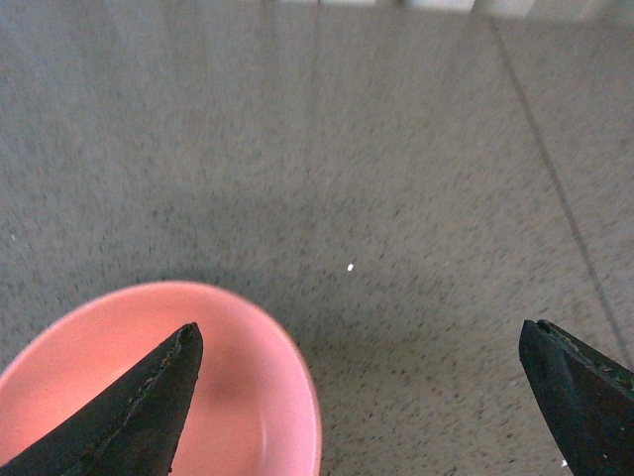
The camera sees the point at 320,66 at a depth of 387 millimeters.
The distance between the lens and the point at 32,62 is 370 millimeters.
In this photo, of the point at 304,450 and the point at 9,213, the more distant one is the point at 9,213.
Of the point at 465,257 and the point at 125,64, the camera is closer to the point at 465,257.
